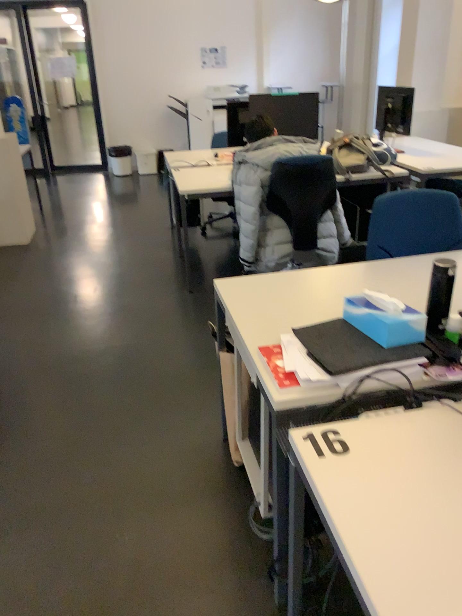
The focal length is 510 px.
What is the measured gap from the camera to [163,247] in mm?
4492

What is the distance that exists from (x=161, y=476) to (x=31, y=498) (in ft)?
1.60

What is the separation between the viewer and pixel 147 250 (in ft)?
14.7

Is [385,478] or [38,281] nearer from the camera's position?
[385,478]

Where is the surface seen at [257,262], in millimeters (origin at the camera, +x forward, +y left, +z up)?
(3305, -177, 252)

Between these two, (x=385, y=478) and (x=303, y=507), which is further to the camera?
(x=303, y=507)

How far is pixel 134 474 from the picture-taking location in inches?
79.6

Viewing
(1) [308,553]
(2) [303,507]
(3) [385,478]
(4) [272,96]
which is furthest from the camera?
(4) [272,96]

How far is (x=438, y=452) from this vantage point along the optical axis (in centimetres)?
103

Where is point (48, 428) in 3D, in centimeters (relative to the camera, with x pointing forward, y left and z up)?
(231, 82, -57)

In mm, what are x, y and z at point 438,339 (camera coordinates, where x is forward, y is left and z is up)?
(1302, -529, -97)

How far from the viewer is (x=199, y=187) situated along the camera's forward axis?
352cm

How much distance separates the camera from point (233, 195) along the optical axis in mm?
3248

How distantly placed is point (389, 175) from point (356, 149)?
1.05 ft

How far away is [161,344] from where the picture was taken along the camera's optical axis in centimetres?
298

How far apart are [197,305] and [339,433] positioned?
2395mm

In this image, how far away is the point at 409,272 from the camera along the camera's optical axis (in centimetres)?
189

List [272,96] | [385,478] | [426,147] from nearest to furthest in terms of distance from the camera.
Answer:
[385,478] < [272,96] < [426,147]

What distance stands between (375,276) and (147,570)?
1247 millimetres

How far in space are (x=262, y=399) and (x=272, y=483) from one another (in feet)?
0.81

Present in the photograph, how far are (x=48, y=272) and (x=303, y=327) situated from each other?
10.5 ft

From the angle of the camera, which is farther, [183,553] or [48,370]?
[48,370]

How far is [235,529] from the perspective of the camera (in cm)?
176
